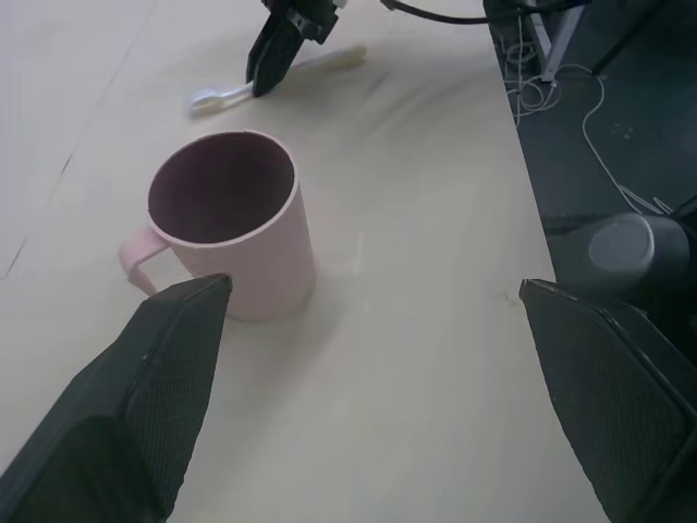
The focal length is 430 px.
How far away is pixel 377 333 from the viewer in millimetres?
282

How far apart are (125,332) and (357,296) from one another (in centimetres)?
23.2

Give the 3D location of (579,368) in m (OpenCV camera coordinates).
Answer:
(0.042, 0.019, 0.077)

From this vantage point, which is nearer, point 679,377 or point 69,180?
point 679,377

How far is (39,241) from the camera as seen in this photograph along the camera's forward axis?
0.346m

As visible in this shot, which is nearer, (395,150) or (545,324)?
(545,324)

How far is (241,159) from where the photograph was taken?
24.8cm

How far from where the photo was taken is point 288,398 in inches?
10.38

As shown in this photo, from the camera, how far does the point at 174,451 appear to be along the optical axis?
0.225ft

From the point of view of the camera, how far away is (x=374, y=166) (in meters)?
0.359

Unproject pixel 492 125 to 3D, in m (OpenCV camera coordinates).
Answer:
(0.127, -0.121, 0.376)

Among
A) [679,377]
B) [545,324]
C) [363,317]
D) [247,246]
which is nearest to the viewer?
[679,377]

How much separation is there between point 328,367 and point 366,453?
56 millimetres

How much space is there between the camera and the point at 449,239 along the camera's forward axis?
31.8 centimetres

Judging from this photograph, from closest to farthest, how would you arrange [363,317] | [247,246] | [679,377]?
[679,377]
[247,246]
[363,317]

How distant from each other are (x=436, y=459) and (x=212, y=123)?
337 mm

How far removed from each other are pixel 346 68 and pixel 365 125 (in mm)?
84

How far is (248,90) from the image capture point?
408 mm

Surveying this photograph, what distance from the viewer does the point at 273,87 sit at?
416mm

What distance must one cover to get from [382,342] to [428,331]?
3.1cm

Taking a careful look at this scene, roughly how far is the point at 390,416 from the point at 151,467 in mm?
209

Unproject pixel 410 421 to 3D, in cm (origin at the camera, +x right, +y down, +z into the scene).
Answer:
(3.6, 9.3, 25.2)
